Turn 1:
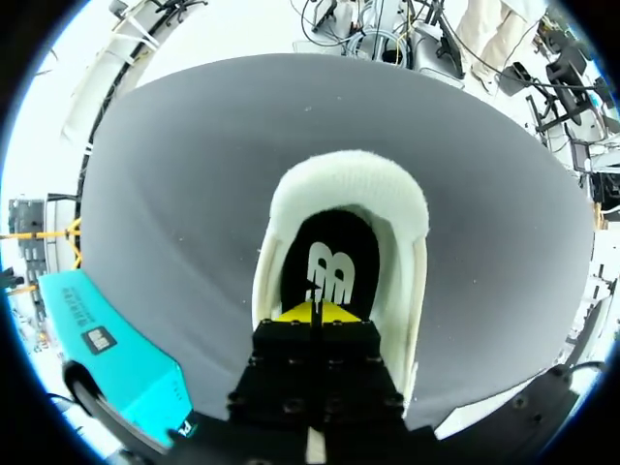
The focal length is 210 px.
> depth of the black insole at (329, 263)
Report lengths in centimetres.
about 12.1 cm
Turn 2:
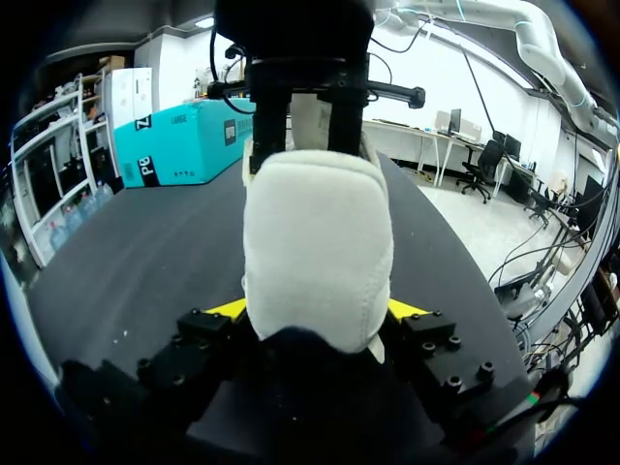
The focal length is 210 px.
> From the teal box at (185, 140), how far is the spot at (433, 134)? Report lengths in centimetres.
about 290.5 cm
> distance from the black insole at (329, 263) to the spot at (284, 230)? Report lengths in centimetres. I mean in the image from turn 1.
about 5.1 cm
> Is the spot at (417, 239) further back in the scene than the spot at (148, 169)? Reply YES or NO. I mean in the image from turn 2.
NO
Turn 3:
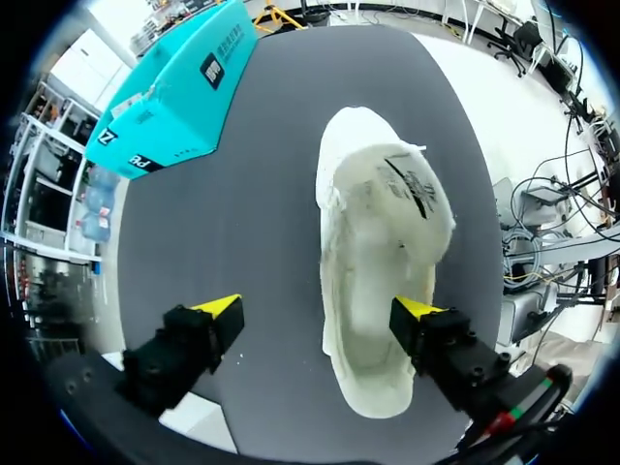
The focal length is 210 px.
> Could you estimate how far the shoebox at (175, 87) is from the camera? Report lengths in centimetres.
about 16.4 cm
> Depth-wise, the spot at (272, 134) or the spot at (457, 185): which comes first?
the spot at (457, 185)
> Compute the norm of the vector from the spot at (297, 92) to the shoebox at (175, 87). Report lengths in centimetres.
about 19.1 cm
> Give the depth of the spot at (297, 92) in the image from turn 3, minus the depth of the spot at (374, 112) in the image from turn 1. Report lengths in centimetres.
12.3 cm
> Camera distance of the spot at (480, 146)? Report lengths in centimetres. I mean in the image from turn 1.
about 14.4 cm
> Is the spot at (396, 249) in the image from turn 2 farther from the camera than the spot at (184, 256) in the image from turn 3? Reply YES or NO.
NO
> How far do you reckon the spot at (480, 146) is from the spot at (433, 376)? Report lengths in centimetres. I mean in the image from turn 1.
about 25.5 cm
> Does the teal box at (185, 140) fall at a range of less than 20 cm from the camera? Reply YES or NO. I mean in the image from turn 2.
NO
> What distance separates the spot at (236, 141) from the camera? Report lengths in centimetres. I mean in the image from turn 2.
about 43.8 cm
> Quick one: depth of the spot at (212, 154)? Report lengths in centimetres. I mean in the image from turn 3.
about 28.1 cm
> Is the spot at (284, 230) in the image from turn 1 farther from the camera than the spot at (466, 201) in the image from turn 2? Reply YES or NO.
NO
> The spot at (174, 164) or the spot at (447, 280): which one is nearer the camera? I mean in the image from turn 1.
the spot at (447, 280)
